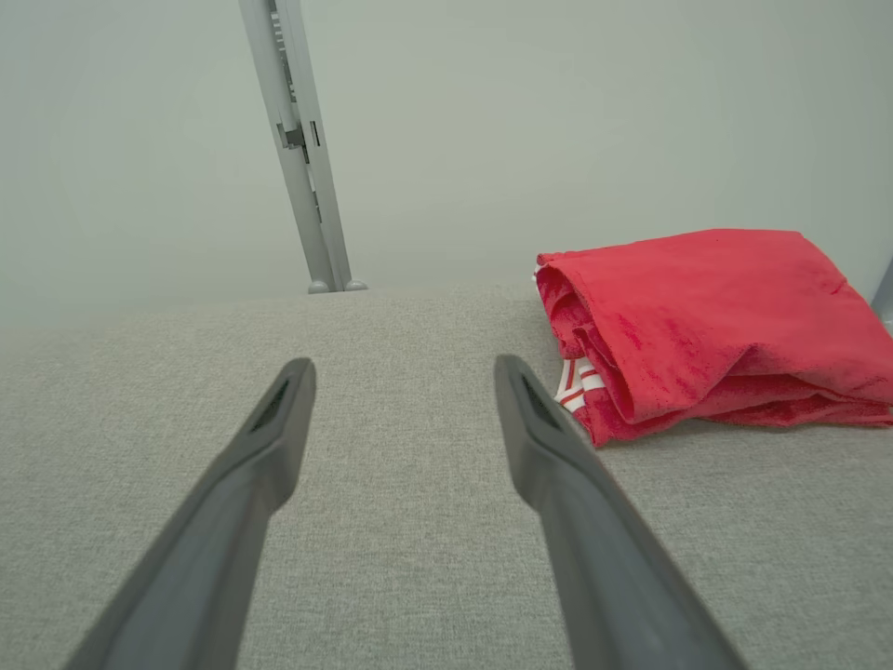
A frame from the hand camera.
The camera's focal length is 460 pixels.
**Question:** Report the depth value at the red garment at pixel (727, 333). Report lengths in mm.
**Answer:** 240

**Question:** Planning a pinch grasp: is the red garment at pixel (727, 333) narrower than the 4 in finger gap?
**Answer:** No

